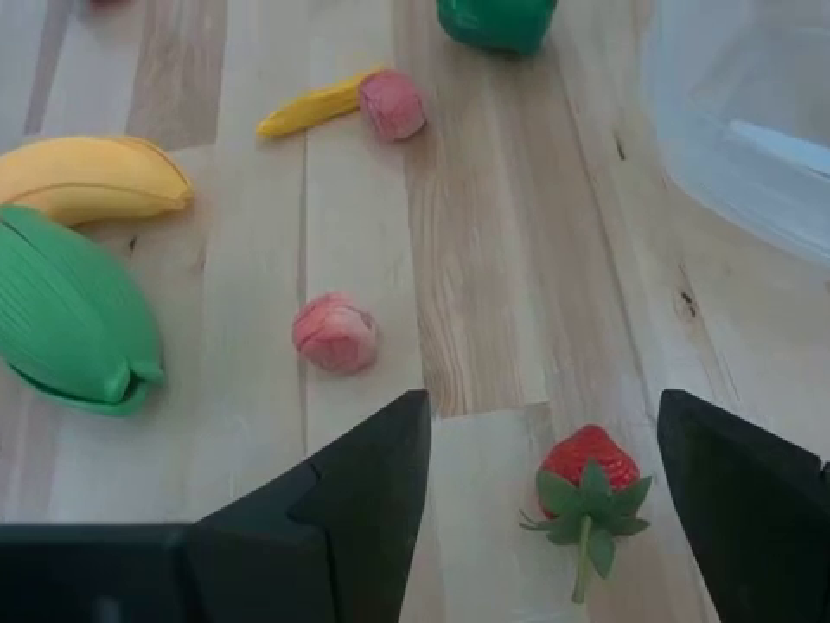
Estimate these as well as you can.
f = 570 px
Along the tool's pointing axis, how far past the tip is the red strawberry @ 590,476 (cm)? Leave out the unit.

4.0

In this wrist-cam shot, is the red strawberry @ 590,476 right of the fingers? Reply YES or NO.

YES

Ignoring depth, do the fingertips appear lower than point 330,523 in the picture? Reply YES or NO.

NO

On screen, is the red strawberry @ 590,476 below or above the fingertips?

below

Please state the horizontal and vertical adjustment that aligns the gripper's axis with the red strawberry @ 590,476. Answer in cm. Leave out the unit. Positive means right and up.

1.7, -4.5

